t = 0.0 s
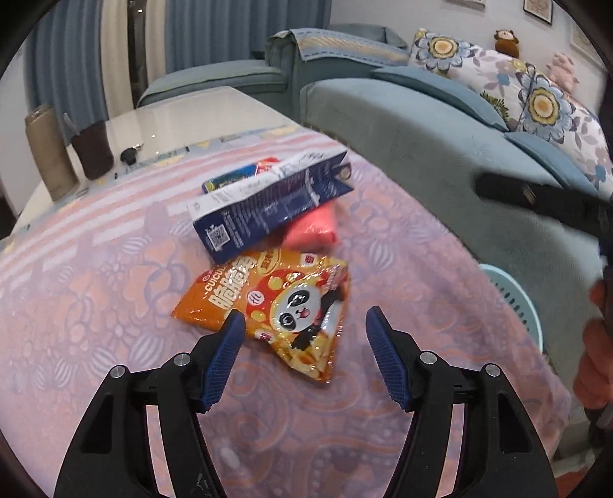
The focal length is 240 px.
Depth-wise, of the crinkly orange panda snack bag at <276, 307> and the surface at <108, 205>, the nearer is the crinkly orange panda snack bag at <276, 307>.
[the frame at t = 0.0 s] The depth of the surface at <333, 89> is 706 millimeters.
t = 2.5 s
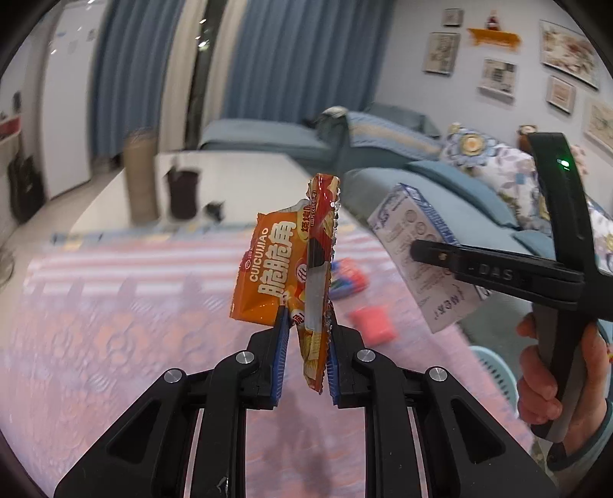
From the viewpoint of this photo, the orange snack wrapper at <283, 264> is 120 millimeters away.
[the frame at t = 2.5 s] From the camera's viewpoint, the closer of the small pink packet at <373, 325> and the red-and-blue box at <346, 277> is the small pink packet.
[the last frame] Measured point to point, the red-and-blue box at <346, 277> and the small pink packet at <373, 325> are 88 millimeters apart.
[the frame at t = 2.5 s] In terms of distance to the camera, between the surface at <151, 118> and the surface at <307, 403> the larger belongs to the surface at <151, 118>.
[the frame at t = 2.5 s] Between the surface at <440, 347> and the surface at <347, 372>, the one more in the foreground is the surface at <347, 372>.
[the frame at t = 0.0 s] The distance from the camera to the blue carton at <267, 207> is 160 millimeters.
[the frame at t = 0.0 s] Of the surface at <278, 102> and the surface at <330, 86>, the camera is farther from the surface at <278, 102>.
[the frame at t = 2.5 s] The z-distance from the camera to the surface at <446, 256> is 148 millimeters.
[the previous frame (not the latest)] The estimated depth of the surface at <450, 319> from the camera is 154 millimeters.
